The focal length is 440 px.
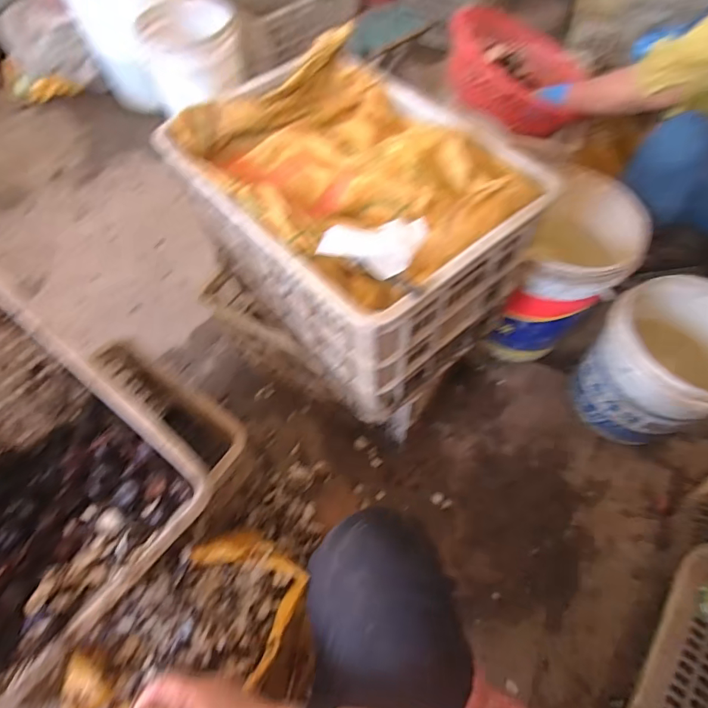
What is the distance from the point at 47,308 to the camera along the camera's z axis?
1249mm

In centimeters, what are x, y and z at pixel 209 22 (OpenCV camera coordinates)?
(-44.4, -102.0, 135.2)

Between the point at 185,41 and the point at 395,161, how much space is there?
3.847 feet

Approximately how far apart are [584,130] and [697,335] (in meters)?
0.581

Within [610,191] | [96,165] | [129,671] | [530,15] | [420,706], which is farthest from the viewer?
[530,15]

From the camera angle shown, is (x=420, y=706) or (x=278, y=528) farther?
(x=278, y=528)

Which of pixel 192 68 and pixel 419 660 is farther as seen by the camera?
pixel 192 68

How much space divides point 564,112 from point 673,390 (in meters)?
0.672

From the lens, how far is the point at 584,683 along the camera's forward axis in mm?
798

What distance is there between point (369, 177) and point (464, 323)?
0.867ft

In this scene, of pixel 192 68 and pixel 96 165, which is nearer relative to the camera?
pixel 192 68

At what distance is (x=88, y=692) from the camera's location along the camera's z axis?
63.2 centimetres

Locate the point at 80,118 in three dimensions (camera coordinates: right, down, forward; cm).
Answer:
(-108.1, -93.3, 173.9)

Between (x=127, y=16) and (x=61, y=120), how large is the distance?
1.687 ft

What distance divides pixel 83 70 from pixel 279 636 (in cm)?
216.3

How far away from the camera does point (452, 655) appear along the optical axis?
0.451 m

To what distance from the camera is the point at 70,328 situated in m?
1.193

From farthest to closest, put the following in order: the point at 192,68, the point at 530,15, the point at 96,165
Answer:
the point at 530,15
the point at 96,165
the point at 192,68

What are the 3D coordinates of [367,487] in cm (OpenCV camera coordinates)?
(3.0, 29.6, 97.8)

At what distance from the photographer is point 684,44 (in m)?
0.868

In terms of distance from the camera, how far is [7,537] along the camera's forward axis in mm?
610

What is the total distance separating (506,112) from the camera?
1.052 meters

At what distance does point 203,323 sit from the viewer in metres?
1.245
